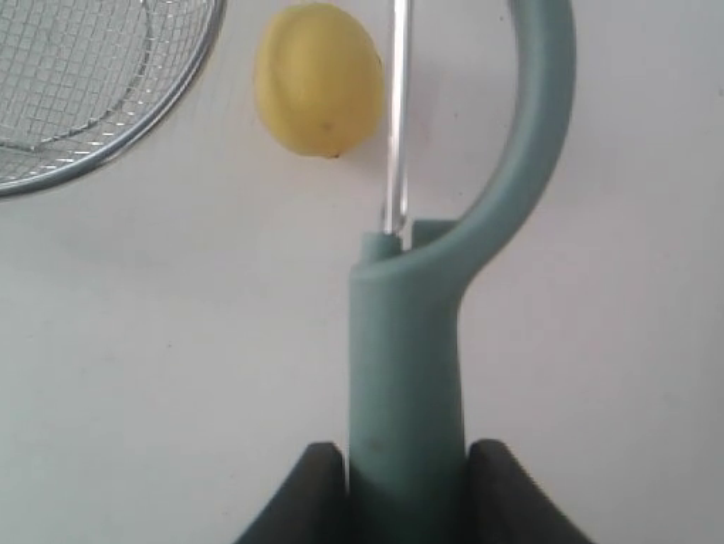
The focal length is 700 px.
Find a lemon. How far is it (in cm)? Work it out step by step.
Location: (318, 70)
Edge pixels: (254, 80), (384, 80)
Span in the image = 384 − 254 = 130 px
True span ≈ 5.4 cm
Distance from the camera = focal length × true span ÷ span in the image = 700 × 5.4 ÷ 130 = 29.1 cm
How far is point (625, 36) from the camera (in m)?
0.354
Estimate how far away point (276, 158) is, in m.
0.338
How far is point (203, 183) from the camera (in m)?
0.334
